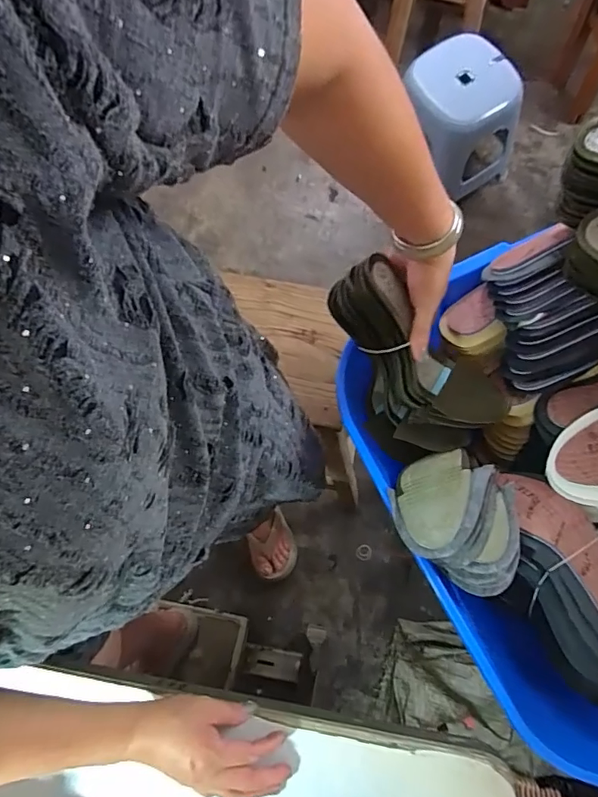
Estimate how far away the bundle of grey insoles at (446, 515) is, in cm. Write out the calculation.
Opposite edges: (460, 449), (461, 589)
Actual size ≈ 15.7 cm
Size in pixels = √((461 − 460)² + (589 − 449)²) = 140 px
Focal length ≈ 490 px
Distance = focal length × actual size ÷ size in pixels = 490 × 15.7 ÷ 140 = 55.0 cm
